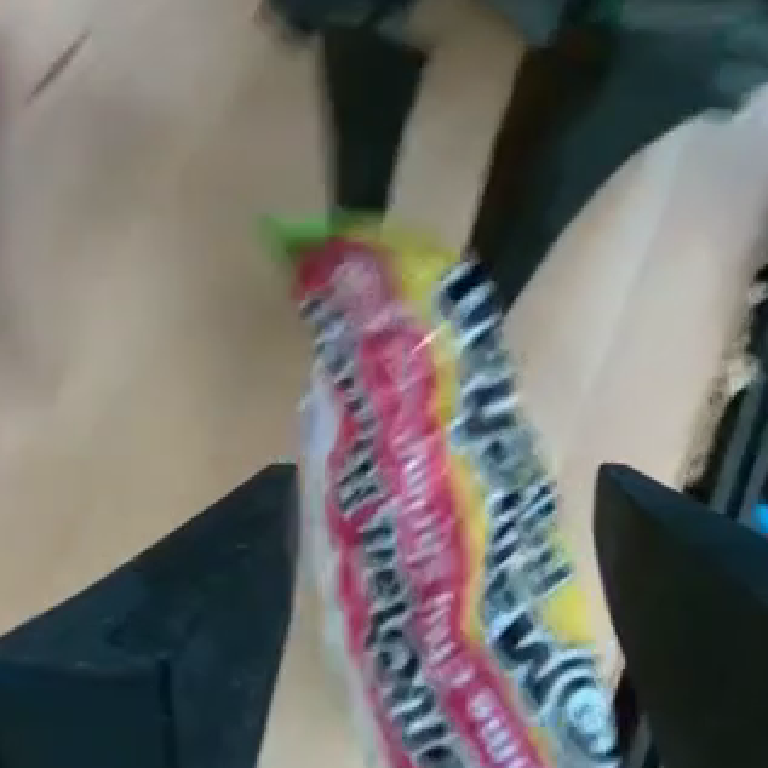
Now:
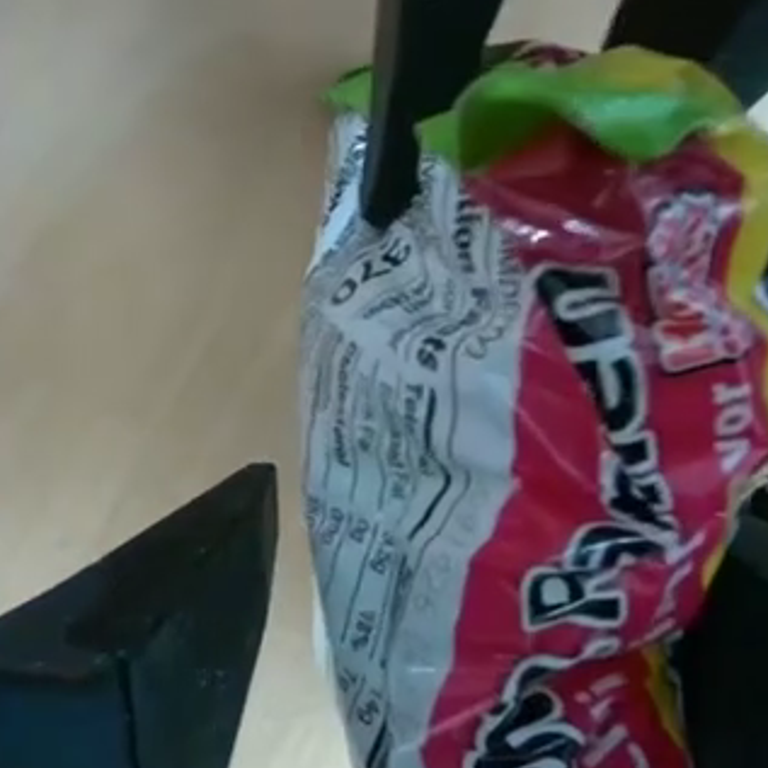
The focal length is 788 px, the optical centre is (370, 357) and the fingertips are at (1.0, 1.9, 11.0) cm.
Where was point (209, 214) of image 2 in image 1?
[226, 368]
